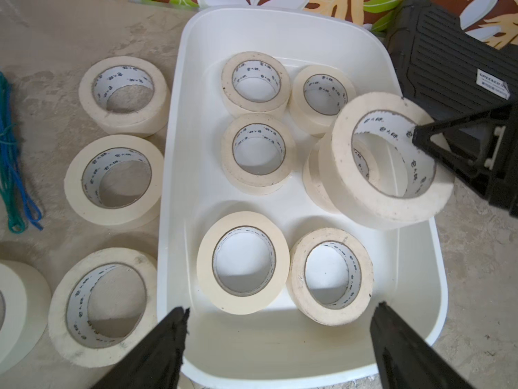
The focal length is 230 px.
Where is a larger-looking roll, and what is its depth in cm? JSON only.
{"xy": [383, 114], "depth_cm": 21.7}
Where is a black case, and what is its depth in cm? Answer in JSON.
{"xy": [438, 58], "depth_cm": 42.7}
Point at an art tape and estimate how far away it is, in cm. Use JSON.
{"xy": [117, 72], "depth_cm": 35.4}
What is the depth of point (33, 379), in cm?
25.4
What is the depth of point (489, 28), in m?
0.58
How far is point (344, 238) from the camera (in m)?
0.33
